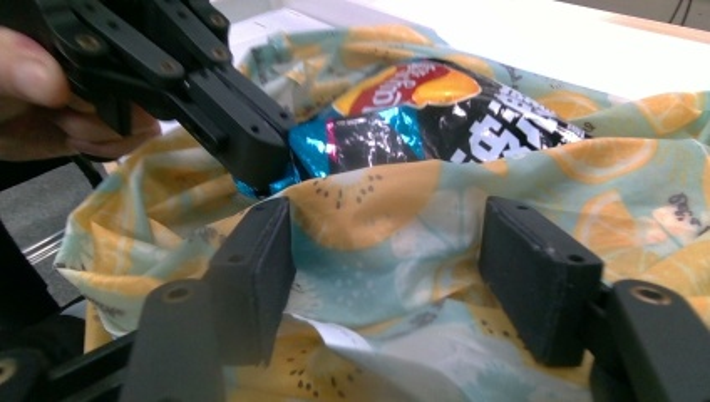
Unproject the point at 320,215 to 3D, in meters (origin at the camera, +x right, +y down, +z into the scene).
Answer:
(-0.009, 0.004, 0.092)

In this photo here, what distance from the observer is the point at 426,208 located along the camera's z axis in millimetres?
95

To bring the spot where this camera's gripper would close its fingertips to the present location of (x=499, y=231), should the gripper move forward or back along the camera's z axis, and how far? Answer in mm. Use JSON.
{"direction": "back", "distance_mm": 26}

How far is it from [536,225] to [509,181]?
2.3cm

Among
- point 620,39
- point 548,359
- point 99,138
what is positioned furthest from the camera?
point 620,39

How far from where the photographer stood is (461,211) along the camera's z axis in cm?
9.7

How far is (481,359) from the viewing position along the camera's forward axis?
0.077m

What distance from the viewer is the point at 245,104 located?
0.130 metres

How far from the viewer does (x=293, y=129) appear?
127mm

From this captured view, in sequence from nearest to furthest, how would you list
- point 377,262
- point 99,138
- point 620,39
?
point 377,262 → point 99,138 → point 620,39

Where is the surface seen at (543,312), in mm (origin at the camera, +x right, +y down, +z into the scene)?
(37, 22, 71)

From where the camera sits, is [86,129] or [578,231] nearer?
[578,231]

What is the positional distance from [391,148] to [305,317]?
0.050m

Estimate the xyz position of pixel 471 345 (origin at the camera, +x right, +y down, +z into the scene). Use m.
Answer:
(0.026, 0.032, 0.079)

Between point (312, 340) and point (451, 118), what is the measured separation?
0.075 metres

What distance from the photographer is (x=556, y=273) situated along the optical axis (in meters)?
0.067

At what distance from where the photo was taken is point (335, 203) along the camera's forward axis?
0.301 feet

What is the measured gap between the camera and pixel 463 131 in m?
0.111

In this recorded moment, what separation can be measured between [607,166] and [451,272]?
0.214ft

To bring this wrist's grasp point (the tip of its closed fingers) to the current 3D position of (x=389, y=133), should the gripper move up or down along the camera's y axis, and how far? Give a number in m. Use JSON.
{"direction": "up", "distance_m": 0.026}

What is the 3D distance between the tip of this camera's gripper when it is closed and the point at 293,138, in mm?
43

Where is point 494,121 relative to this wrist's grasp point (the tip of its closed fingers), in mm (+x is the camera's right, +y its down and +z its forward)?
(37, -32, 5)

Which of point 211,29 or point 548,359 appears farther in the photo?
point 211,29

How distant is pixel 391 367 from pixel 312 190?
4.5 centimetres

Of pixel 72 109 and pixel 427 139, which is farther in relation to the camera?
pixel 72 109

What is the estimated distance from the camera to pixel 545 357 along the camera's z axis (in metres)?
0.072
